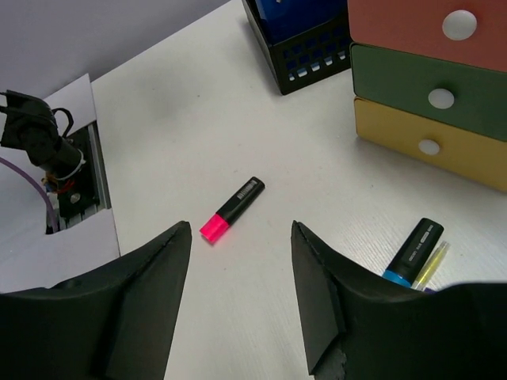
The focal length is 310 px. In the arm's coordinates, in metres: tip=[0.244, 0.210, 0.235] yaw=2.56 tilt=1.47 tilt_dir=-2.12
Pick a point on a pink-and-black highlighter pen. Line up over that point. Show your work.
Pink-and-black highlighter pen: at (231, 209)
Going straight down, the gripper lands at: (307, 319)
Error right in the picture: about -0.084 m
Error up in the picture: about 0.136 m
Picture right, in the arm's axes = (cos(yaw), sin(yaw)) = (cos(2.56), sin(2.56)) = (-0.836, 0.549)
Picture up, in the arm's axes = (-sin(yaw), cos(yaw)) = (-0.549, -0.836)
Move = error right * picture right + error up * picture up = -0.084 * (-0.836, 0.549) + 0.136 * (-0.549, -0.836) = (-0.004, -0.160) m
New position = tip + move = (0.244, 0.210) + (-0.004, -0.160) = (0.240, 0.050) m
Length of the move = sqrt((-0.004)^2 + (-0.160)^2) = 0.160 m
Lined up to begin with (within 0.02 m)? 0.160 >= 0.02, so no
